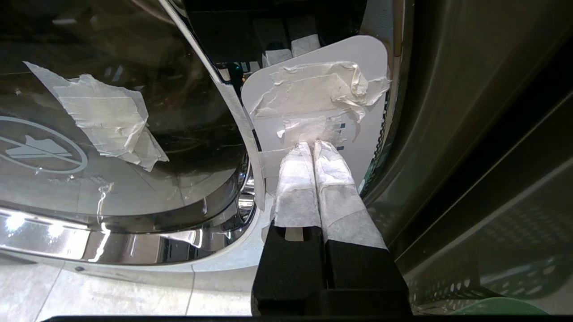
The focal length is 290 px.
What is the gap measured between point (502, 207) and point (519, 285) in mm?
143

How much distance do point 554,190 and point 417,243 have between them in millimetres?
183

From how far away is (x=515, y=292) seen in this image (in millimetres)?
321

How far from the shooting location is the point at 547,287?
28.8 centimetres

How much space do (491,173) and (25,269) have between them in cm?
97.3

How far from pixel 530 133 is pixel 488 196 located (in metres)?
0.075

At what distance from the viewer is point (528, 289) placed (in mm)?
305

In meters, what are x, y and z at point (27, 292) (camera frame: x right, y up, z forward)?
(-0.616, -0.313, 0.681)

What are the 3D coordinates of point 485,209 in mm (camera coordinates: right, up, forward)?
(167, -42, 244)

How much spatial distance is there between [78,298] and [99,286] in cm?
5.0

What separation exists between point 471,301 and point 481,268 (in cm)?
7.9

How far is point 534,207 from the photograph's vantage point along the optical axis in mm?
211

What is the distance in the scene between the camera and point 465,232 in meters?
0.282

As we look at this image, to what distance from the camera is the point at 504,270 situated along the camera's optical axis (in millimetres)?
294

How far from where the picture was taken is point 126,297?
2.167ft

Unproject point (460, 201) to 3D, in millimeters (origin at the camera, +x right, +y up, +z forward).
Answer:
(154, -37, 258)

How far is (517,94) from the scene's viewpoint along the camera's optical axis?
0.167 meters

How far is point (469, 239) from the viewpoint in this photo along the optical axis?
11.24 inches
